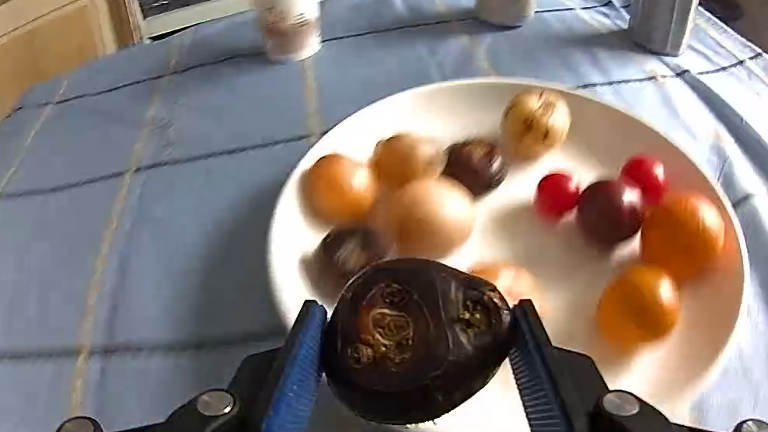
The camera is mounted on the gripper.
The true width of the dark chestnut at pixel (416, 333) is 4 cm.
The blue cloth sits 26 cm from the camera.
Of the dark chestnut at pixel (416, 333) and the orange fruit at pixel (684, 231), the one nearer the lens is the dark chestnut.
